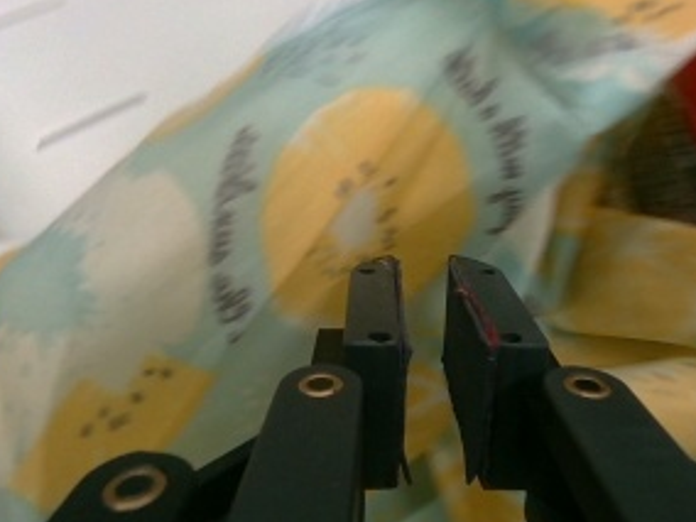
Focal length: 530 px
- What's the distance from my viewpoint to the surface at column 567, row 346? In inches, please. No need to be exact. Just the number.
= 4
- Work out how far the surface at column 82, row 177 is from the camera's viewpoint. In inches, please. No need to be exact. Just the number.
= 6
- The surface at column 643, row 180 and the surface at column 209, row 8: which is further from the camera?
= surface at column 209, row 8
